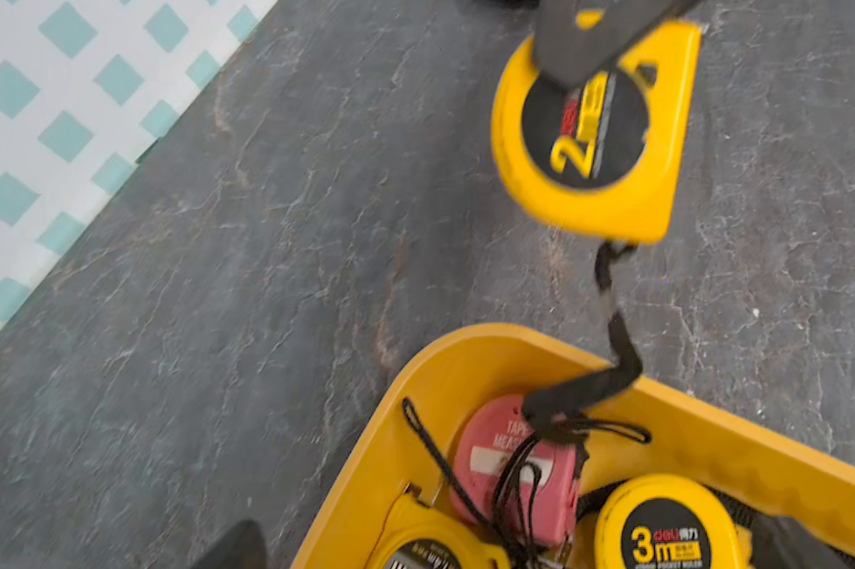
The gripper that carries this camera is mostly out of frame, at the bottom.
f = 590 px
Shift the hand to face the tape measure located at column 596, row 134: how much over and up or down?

2.5 cm to the right, 3.7 cm up

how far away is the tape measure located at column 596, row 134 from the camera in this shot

~15.9 cm

